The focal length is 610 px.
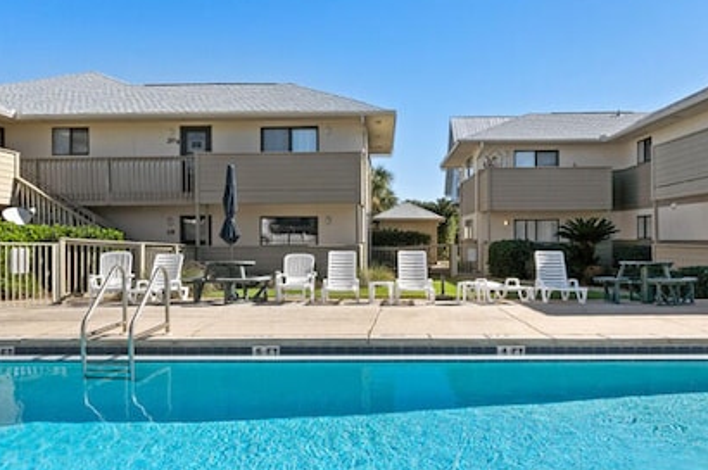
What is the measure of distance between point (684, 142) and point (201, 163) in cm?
1419

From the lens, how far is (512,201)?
2263 centimetres

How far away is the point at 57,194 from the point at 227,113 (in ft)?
19.0

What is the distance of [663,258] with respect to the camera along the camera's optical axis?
1898cm

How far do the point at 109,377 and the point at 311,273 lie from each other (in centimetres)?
726

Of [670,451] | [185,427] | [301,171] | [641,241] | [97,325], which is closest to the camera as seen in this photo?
[670,451]

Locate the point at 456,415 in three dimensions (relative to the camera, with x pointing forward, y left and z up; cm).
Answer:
(585, -101, -178)

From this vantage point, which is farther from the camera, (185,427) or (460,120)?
(460,120)

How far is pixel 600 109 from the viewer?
28.9m

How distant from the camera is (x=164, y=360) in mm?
7945

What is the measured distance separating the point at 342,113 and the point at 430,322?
10669 millimetres

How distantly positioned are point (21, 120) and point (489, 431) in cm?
1912

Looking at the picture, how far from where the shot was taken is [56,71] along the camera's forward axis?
2437 centimetres

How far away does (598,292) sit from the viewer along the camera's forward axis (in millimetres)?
16663

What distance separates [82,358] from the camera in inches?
300

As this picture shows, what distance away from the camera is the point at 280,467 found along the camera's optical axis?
4.74m

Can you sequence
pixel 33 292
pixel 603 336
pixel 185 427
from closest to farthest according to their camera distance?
pixel 185 427
pixel 603 336
pixel 33 292

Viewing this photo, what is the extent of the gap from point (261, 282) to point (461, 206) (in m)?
19.0

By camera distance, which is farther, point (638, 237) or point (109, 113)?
point (638, 237)

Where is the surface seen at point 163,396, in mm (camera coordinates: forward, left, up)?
(6655, 2081, -1773)

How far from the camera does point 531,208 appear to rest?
22.5m

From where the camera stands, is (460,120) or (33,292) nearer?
(33,292)

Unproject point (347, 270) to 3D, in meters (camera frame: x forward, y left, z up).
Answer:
(13.64, 0.12, -0.81)
